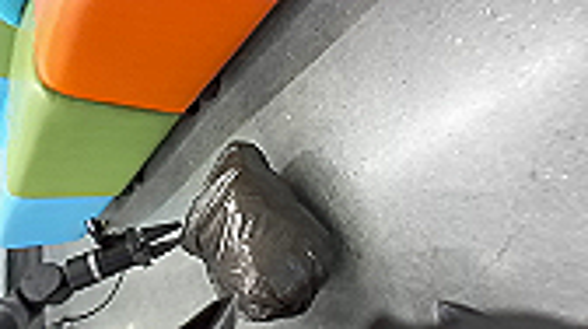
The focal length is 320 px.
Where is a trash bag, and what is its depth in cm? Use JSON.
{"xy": [260, 243], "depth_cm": 52.1}
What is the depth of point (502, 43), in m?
0.480
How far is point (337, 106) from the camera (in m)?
0.675
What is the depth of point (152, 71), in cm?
75.3
